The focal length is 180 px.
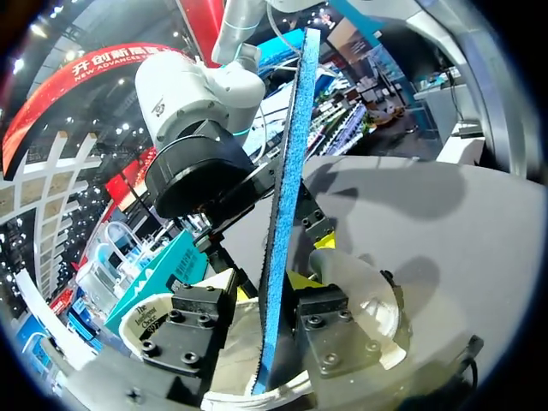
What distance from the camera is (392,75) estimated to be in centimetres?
149.1

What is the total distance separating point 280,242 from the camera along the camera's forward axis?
6.7 centimetres

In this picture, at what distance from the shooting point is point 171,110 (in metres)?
0.146

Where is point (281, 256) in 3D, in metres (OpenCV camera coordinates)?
(0.005, 0.020, 0.067)

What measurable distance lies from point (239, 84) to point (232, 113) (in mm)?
49

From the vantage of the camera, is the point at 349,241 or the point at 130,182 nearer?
the point at 349,241

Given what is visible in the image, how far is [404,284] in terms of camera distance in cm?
13.6

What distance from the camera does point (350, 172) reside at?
44.4cm

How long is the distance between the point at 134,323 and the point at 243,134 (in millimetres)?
326

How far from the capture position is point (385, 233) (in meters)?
0.213

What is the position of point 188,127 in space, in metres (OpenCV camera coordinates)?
(-0.081, -0.079, 0.161)

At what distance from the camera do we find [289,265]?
0.312 metres

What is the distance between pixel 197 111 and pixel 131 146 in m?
6.315

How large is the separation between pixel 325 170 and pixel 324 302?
1.856 feet

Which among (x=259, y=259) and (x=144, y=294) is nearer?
(x=144, y=294)

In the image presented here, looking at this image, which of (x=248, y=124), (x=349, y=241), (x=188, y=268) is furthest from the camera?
(x=188, y=268)

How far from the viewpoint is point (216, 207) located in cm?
16.8

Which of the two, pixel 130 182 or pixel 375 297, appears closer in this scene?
pixel 375 297

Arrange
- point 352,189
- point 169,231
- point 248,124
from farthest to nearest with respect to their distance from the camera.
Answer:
point 169,231
point 352,189
point 248,124

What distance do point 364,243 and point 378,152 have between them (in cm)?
233.2

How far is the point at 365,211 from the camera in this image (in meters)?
0.283

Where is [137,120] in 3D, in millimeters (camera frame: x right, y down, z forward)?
(-3811, -2476, 3854)

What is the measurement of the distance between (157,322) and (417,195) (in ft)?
1.153
